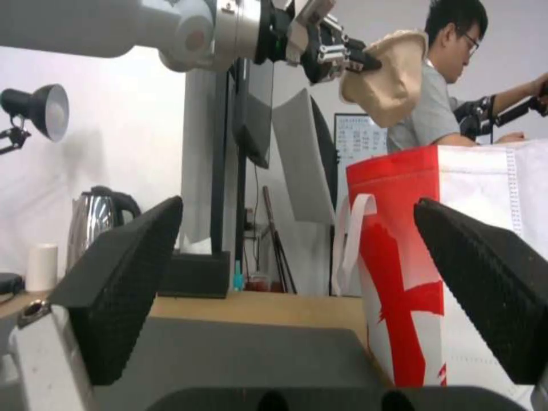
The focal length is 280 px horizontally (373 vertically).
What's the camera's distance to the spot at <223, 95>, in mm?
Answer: 1056
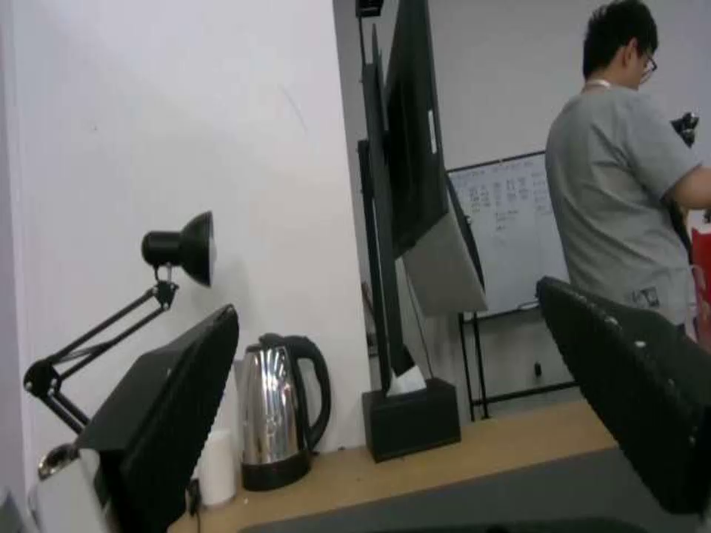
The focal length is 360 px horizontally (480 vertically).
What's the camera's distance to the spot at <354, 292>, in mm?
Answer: 900
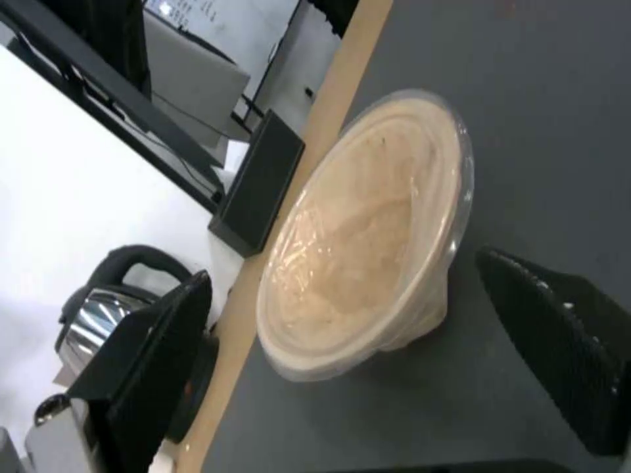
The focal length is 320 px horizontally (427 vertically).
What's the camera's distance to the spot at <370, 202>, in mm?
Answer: 245
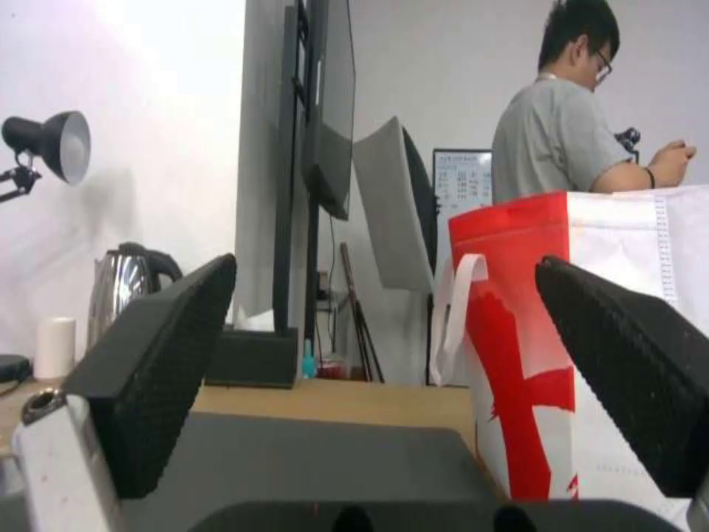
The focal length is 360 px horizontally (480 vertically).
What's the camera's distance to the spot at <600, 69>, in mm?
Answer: 1217
